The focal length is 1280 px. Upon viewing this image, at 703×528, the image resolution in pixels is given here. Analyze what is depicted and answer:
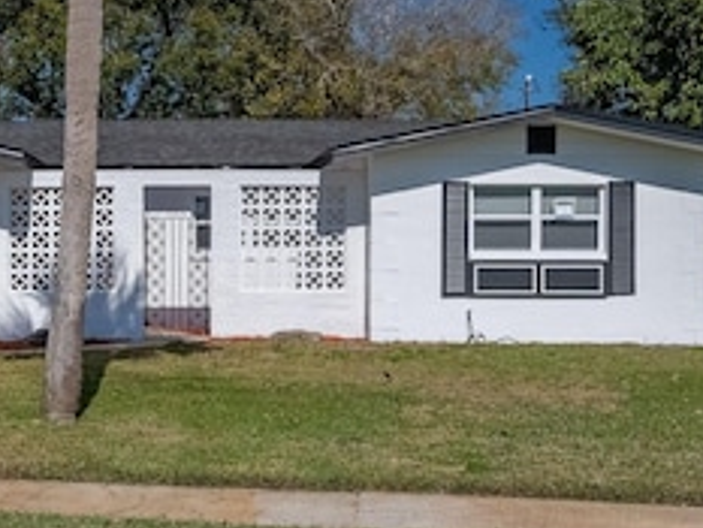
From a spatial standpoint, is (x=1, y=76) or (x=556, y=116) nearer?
(x=556, y=116)

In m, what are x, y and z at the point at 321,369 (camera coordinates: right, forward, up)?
(-0.35, 14.41, -1.18)

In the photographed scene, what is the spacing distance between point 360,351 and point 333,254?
2675 millimetres

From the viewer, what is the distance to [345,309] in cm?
1869

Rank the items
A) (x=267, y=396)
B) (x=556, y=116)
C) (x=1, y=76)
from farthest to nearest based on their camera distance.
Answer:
1. (x=1, y=76)
2. (x=556, y=116)
3. (x=267, y=396)

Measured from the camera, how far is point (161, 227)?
1866cm

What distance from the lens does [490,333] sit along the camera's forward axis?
1822cm

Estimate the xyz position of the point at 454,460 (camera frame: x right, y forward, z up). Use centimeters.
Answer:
(70, 915, -137)

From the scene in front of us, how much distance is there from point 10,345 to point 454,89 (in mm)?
19485

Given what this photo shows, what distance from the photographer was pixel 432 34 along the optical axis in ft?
114

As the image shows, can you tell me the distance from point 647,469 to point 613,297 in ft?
31.6

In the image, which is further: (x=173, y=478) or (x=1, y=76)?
(x=1, y=76)

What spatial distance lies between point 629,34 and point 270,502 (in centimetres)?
2074

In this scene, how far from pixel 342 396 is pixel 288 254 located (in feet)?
22.1

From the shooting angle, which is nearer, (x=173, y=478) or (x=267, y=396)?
(x=173, y=478)

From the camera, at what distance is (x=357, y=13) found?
3415 centimetres

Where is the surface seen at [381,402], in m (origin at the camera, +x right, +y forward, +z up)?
(0.26, 11.92, -1.28)

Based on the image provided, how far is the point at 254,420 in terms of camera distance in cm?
1050

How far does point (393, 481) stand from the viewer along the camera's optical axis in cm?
835

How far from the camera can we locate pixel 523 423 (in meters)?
10.9

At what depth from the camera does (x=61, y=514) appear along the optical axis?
7.12 metres

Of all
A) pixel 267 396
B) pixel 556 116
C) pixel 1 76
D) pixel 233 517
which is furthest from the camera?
pixel 1 76

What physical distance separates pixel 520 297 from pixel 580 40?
1063cm
